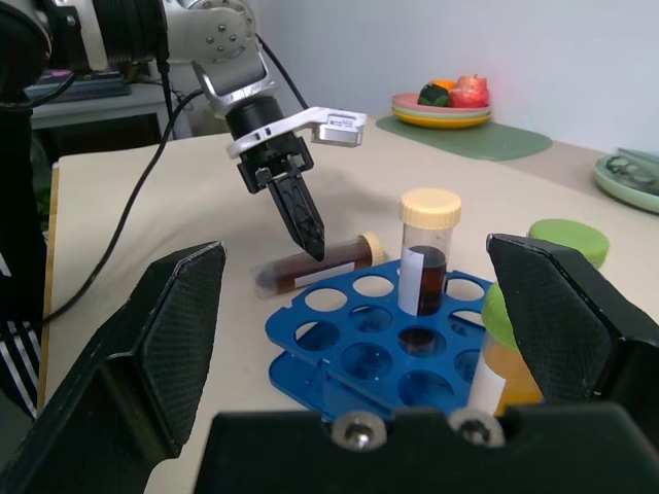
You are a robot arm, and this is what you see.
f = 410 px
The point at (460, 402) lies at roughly 0.199 meters from the camera.
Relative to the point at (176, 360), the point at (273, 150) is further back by 0.257 meters.
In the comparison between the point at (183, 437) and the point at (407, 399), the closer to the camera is the point at (183, 437).
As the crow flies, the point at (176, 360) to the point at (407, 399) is 0.159 meters.
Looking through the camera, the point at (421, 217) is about 0.222 meters away.
